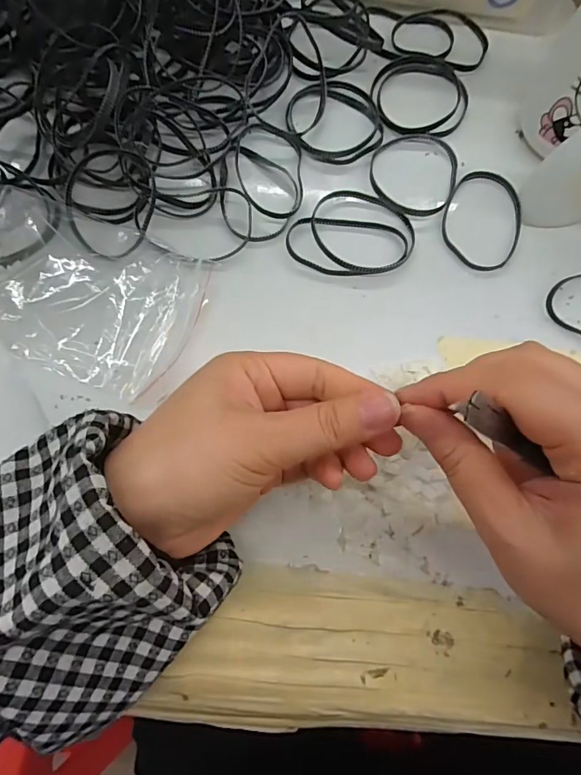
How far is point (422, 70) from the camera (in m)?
0.297
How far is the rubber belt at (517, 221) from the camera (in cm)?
28.2
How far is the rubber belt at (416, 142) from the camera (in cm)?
28.6
